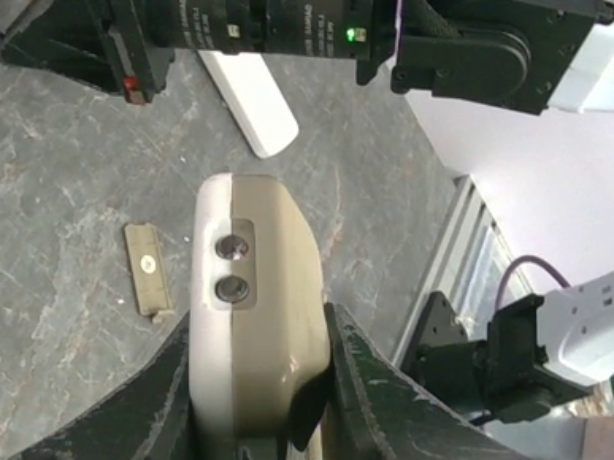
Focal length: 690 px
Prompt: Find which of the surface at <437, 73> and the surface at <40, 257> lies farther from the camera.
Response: the surface at <40, 257>

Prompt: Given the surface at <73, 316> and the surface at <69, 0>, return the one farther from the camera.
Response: the surface at <73, 316>

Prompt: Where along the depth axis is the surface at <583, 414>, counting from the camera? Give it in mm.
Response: 911 mm

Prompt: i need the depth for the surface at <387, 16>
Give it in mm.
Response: 304 mm

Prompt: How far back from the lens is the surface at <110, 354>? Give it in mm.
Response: 386 mm

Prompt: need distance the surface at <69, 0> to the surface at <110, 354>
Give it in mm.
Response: 191 mm

